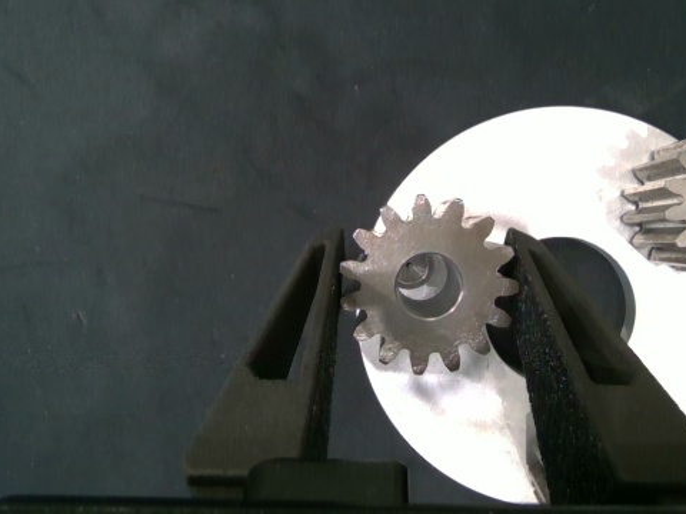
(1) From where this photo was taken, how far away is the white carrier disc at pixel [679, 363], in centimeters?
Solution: 14.6 centimeters
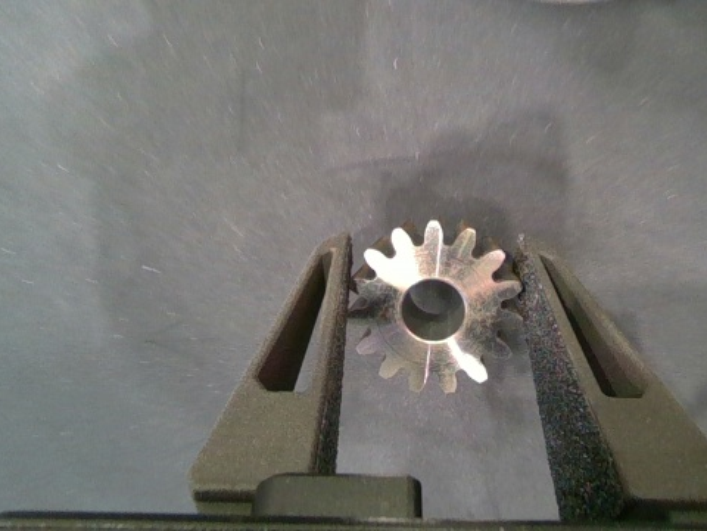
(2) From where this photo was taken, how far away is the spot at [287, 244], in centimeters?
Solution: 15.6 centimeters
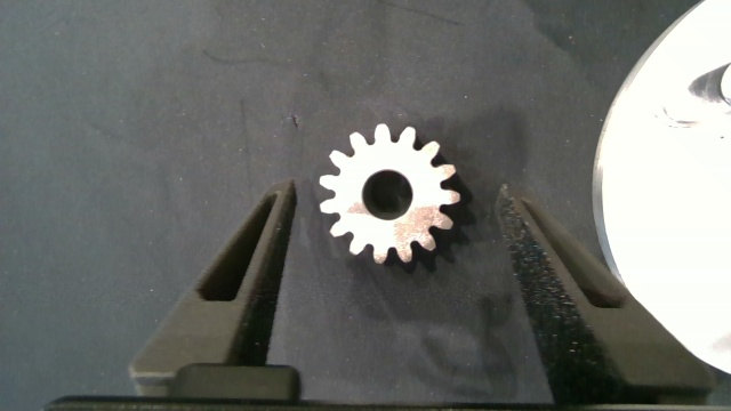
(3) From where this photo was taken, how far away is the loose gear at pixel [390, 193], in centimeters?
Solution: 13.2 centimeters
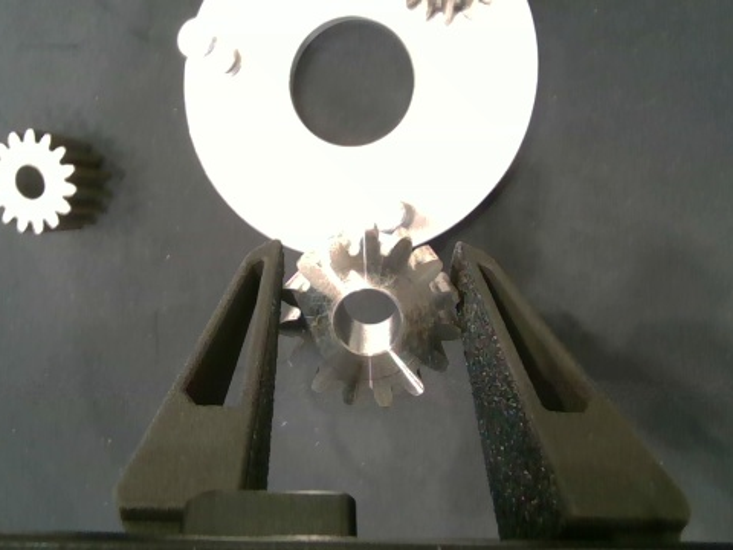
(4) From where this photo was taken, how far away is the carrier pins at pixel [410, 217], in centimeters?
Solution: 19.7 centimeters
